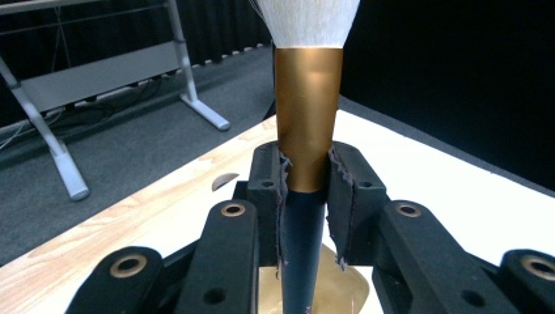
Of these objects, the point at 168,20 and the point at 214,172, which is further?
the point at 168,20

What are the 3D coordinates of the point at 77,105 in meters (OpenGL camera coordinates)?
(-1.285, 0.336, -1.814)

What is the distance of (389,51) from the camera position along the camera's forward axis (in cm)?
92.3

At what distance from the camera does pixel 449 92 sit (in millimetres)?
813

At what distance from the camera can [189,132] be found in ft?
5.249

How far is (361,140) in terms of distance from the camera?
45.0 centimetres

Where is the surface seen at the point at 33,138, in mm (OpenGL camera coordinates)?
(-1375, 110, -1586)

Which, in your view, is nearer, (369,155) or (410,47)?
(369,155)

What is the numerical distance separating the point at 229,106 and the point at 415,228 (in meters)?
1.817

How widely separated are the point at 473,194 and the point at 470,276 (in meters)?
0.378

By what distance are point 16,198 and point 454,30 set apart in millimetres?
1772

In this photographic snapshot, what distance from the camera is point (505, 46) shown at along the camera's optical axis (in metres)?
0.653

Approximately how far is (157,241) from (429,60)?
0.851 m

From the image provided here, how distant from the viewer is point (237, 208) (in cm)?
7.1

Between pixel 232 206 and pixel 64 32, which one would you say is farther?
pixel 64 32

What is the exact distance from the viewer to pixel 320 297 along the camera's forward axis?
23.1 cm

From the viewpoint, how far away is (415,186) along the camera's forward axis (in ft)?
1.220

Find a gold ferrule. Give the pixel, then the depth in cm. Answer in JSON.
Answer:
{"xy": [308, 111], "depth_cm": 8.5}
